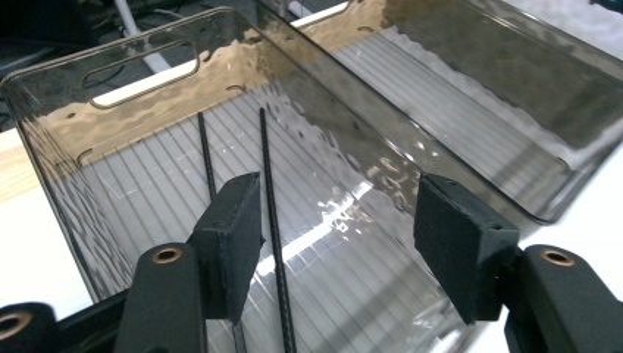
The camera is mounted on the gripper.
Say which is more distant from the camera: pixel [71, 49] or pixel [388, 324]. Pixel [71, 49].
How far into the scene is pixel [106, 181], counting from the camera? Approximately 237 millimeters.
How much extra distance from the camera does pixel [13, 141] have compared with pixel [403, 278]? Approximately 38 millimeters.
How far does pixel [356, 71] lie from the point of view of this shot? Approximately 326 millimeters.
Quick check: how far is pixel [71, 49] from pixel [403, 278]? Approximately 1475 millimeters.
